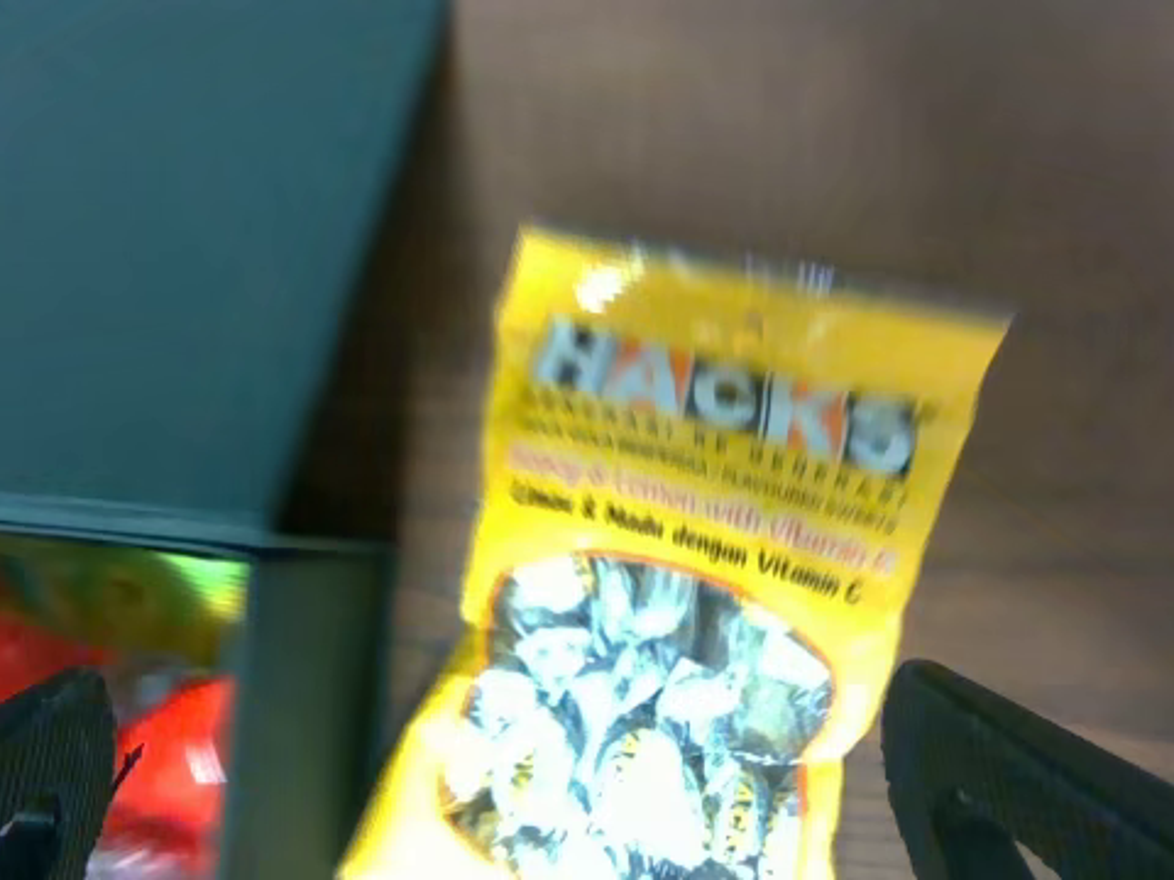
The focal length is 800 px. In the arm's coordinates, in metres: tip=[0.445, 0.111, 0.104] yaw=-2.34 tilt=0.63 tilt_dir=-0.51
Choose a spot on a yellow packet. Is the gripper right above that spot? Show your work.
Yellow packet: at (730, 411)
Going straight down, the gripper lands at: (557, 657)
Gap right in the picture ≈ 0.038 m
Gap up in the picture ≈ 0.054 m
Picture right, in the arm's axes = (cos(yaw), sin(yaw)) = (cos(-2.34), sin(-2.34)) = (-0.696, -0.718)
Picture up, in the arm's axes = (-sin(yaw), cos(yaw)) = (0.718, -0.696)
Move = gap right · picture right + gap up · picture up = 0.038 · (-0.696, -0.718) + 0.054 · (0.718, -0.696) = (0.012, -0.065) m
Goal = tip + move = (0.445, 0.111) + (0.012, -0.065) = (0.457, 0.046) m
Distance to move = √(0.012² + (-0.065)²) = 0.066 m
Lined up (within 0.02 m)? 0.066 ≥ 0.02, so no
